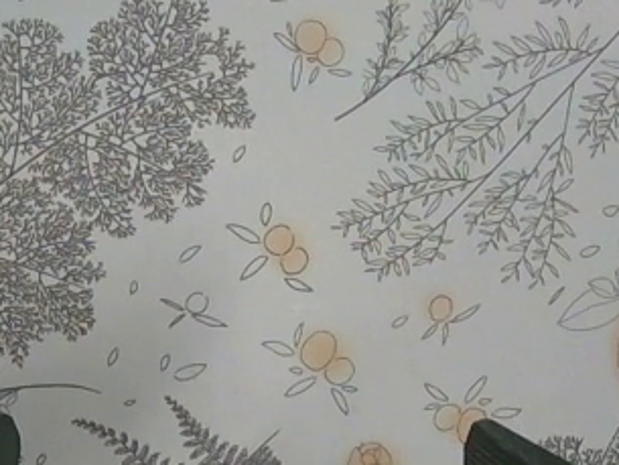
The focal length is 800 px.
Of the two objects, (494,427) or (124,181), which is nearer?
(494,427)

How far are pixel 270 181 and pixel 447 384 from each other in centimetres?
8.8

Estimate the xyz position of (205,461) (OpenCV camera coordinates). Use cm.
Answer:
(-3.2, 7.1, 23.8)

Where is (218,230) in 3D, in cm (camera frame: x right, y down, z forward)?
(-2.7, 0.0, 23.8)

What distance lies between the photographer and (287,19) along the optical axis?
9.61 inches

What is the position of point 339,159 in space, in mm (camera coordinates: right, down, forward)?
(9, -22, 250)

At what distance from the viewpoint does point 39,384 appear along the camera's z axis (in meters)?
0.223

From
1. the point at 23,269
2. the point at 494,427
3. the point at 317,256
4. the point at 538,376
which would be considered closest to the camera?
the point at 494,427

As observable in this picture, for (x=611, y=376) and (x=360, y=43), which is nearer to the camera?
(x=360, y=43)

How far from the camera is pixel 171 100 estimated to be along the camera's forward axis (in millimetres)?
234

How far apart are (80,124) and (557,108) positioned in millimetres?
152

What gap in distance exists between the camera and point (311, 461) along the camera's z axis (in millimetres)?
248

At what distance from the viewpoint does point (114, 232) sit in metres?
0.229

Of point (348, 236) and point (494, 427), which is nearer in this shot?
point (494, 427)

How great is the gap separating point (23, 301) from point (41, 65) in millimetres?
66

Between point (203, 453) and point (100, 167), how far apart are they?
0.091m

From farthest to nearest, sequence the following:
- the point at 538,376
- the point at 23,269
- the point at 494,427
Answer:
the point at 538,376, the point at 23,269, the point at 494,427

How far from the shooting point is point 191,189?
236 mm

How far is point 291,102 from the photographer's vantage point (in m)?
0.245

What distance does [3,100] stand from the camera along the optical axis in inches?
8.65

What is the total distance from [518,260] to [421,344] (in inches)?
1.69

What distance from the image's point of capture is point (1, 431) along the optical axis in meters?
0.139
